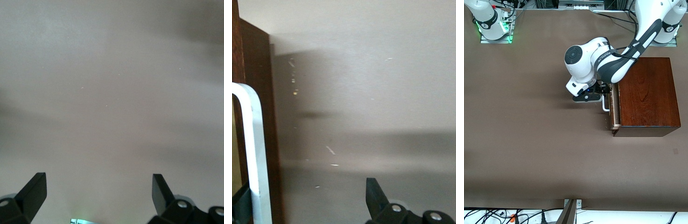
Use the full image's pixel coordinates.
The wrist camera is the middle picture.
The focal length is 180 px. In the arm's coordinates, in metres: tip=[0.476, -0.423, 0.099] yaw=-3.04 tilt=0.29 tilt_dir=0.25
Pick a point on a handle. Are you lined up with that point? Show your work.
Handle: at (254, 154)
Where the gripper would land: (338, 146)
Error right in the picture ≈ -0.025 m
Error up in the picture ≈ 0.041 m (as if seen from straight overhead; perspective puts the point's pixel below the landing spot)
Picture right, in the arm's axes = (cos(yaw), sin(yaw)) = (cos(-3.04), sin(-3.04)) = (-0.995, -0.101)
Picture up, in the arm's axes = (-sin(yaw), cos(yaw)) = (0.101, -0.995)
Move = error right · picture right + error up · picture up = -0.025 · (-0.995, -0.101) + 0.041 · (0.101, -0.995) = (0.029, -0.038) m
Target = tip + move = (0.476, -0.423) + (0.029, -0.038) = (0.505, -0.461) m
Length of the move = √(0.029² + (-0.038)²) = 0.048 m
Lined up (within 0.02 m)? 0.048 ≥ 0.02, so no
